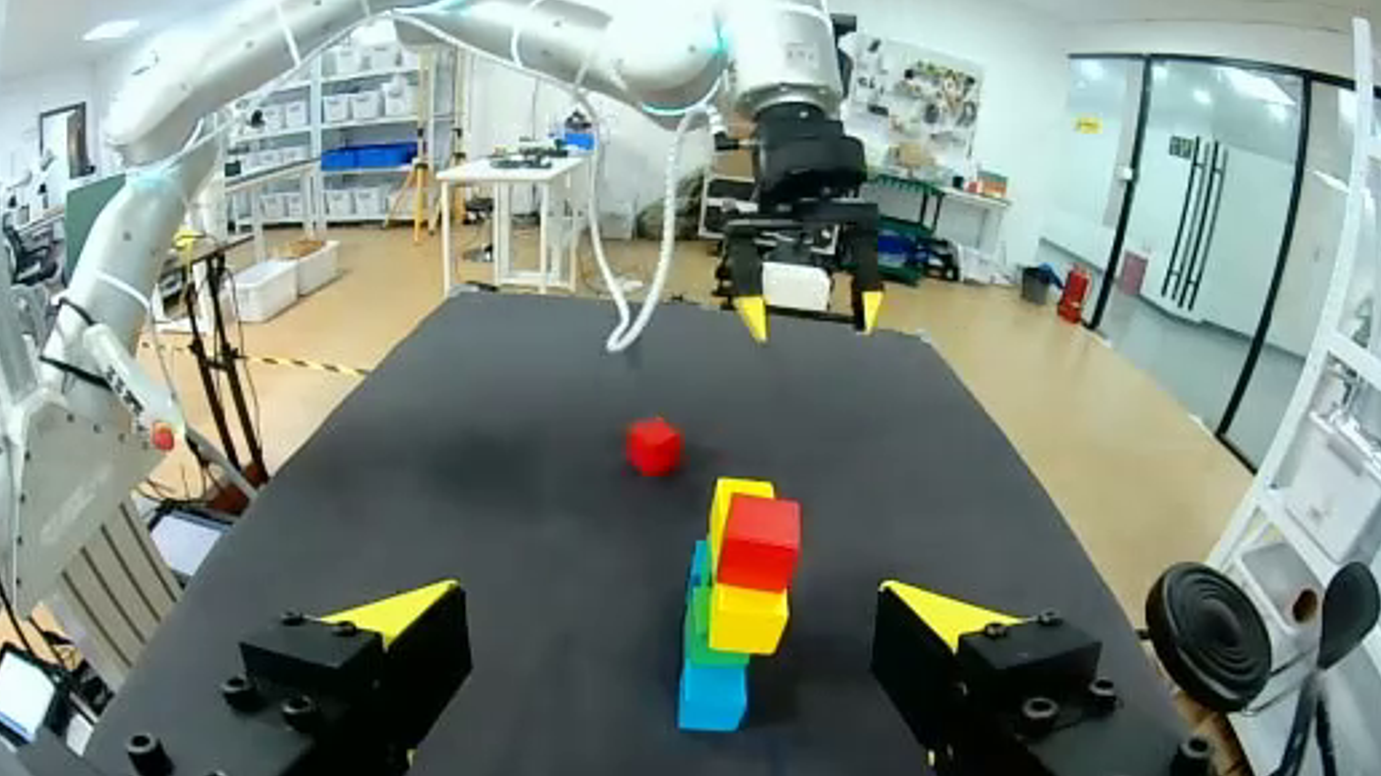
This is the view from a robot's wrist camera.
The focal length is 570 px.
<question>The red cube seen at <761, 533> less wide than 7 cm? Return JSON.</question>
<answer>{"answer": true}</answer>
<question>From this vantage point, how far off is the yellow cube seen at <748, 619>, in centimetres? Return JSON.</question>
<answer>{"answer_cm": 22.6}</answer>
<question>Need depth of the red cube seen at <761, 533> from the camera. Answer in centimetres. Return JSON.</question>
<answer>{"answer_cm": 22.2}</answer>
